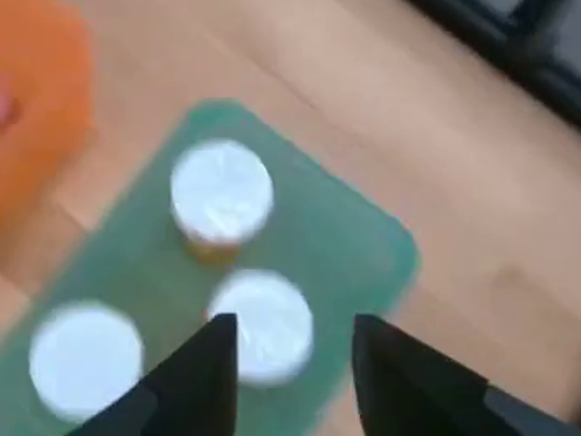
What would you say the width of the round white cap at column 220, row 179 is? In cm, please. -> The real-world width of the round white cap at column 220, row 179 is close to 4.7 cm.
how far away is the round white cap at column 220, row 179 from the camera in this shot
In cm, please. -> From the viewpoint of this photo, the round white cap at column 220, row 179 is 24.6 cm away.
